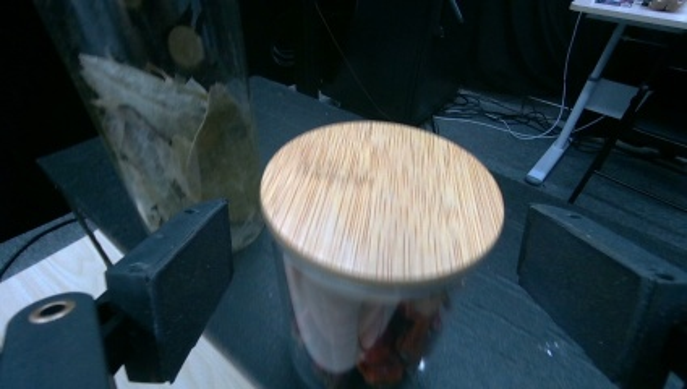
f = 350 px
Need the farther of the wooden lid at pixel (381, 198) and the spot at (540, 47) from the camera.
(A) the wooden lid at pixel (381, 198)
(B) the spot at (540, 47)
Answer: B
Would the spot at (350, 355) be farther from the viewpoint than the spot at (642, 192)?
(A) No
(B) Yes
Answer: A
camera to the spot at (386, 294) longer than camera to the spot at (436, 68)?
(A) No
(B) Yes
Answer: A
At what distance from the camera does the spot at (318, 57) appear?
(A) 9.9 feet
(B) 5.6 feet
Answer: B
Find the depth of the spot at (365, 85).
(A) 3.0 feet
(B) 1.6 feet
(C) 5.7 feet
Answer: C
